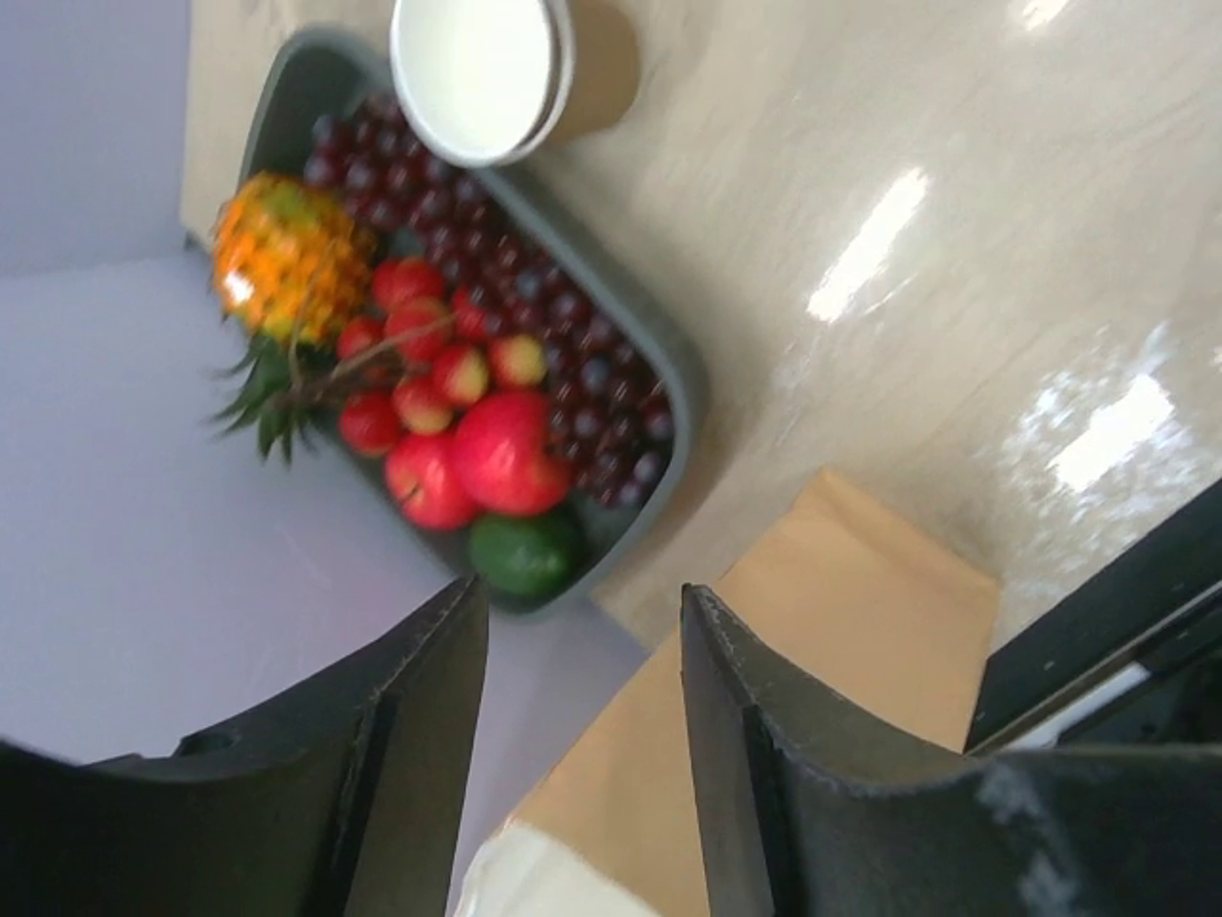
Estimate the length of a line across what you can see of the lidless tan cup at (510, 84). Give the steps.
Actual size ~ 11.7 cm
Edges: (396, 84), (638, 84)
Size in pixels = 638 - 396 = 242 px
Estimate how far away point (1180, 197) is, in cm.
29.0
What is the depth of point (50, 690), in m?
0.399
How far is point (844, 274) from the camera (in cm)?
37.0
